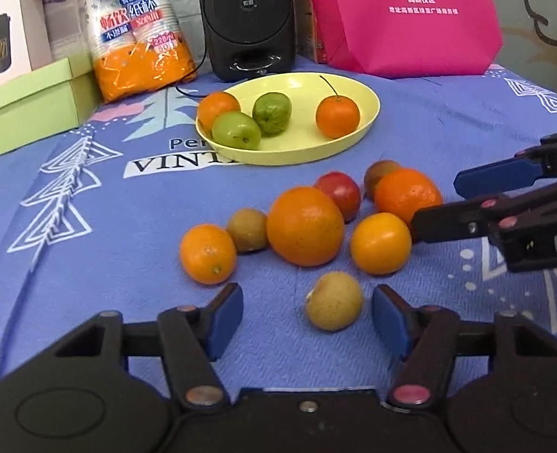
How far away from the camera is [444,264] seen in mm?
168

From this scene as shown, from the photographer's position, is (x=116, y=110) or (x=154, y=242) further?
(x=116, y=110)

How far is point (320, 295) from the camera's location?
14.2 centimetres

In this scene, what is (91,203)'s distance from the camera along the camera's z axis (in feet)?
0.793

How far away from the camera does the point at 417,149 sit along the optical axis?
28.1 centimetres

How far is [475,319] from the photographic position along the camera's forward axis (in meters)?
0.137

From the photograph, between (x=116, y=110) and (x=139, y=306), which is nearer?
(x=139, y=306)

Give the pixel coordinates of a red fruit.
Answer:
[340, 192]

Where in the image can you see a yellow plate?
(339, 146)

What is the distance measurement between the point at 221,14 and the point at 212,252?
40.3 centimetres

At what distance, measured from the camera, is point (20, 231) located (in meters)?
0.219

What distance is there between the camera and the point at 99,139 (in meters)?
0.375

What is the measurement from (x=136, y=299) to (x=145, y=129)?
0.891 feet

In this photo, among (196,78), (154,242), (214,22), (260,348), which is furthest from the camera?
(196,78)

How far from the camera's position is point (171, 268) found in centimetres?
18.5

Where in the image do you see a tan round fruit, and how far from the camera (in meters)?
(334, 300), 0.140 meters

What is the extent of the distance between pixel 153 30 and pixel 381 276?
48.5cm

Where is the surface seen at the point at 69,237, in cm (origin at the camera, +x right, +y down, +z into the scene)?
(-14.3, 0.9, 21.1)

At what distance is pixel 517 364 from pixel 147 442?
0.246 ft

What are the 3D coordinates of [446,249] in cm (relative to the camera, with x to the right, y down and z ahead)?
(9.0, 1.3, 17.6)
